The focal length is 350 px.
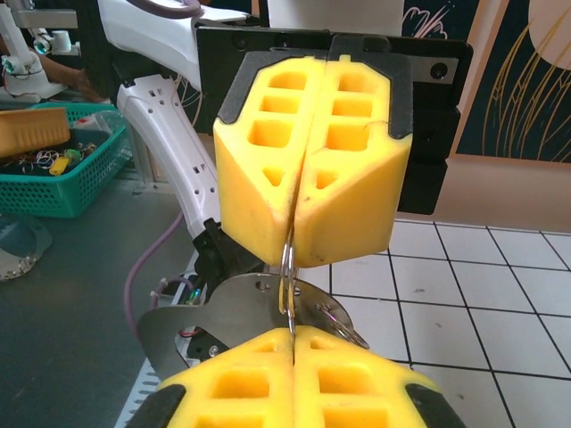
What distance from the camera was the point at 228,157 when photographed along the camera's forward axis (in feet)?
0.29

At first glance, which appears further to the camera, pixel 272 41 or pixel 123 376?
pixel 123 376

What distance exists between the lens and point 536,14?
21.04 inches

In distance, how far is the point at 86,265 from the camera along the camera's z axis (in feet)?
1.82

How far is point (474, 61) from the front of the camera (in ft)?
1.90

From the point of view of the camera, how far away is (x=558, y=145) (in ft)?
2.12

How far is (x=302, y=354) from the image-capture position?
0.07 metres

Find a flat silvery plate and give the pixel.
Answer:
(227, 325)

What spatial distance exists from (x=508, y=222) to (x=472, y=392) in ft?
1.32

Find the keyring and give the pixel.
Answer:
(287, 267)

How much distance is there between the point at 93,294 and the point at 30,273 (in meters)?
0.12

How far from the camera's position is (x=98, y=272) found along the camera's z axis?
1.780 feet

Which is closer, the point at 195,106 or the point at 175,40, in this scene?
the point at 175,40

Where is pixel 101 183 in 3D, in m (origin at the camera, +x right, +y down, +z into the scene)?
(-0.366, -0.069, 0.696)

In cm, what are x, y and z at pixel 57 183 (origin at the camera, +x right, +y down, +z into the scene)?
(-36.9, -5.6, 56.5)

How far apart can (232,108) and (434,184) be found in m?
0.09

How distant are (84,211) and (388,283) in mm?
565

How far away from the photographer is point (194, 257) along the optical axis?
1.885 feet

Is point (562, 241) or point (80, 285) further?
point (562, 241)
